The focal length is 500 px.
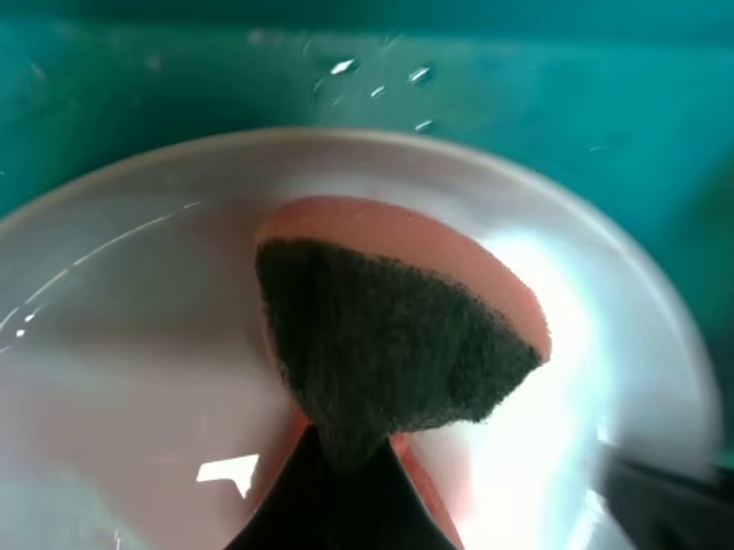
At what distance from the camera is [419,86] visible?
10.2 centimetres

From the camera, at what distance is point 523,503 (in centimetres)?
13.8

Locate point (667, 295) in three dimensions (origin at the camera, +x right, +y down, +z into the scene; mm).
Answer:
(77, 5, 131)

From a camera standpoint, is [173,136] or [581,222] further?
[581,222]

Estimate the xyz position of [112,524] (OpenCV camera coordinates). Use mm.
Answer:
(-62, 60, 116)

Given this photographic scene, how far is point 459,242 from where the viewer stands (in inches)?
4.33

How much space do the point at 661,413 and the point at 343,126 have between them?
0.12 meters

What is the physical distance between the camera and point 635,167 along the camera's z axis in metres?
0.12

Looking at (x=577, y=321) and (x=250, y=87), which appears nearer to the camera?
(x=250, y=87)

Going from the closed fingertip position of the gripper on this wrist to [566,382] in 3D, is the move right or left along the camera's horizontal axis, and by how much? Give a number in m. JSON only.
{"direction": "right", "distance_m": 0.057}

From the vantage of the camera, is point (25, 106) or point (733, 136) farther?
point (733, 136)

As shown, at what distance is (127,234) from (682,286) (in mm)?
135

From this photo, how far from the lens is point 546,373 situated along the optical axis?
4.99 inches

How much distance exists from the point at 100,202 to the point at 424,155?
6.6 cm

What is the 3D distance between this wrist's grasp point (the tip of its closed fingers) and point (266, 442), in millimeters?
29

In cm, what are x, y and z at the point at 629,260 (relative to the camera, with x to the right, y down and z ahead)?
(6.4, -0.4, 12.5)

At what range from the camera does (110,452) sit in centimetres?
11.1

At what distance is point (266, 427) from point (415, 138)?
7.4 cm

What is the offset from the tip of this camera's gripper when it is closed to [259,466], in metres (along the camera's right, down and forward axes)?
(-0.020, 0.012, 0.023)

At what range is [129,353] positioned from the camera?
0.11 metres

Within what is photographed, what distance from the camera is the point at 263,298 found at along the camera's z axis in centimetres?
10.3

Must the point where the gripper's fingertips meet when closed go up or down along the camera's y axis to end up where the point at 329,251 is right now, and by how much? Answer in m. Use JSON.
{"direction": "up", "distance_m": 0.039}

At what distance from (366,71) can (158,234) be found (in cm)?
5.4

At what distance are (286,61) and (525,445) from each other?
11.0cm

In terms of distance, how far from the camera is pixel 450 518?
0.13 meters
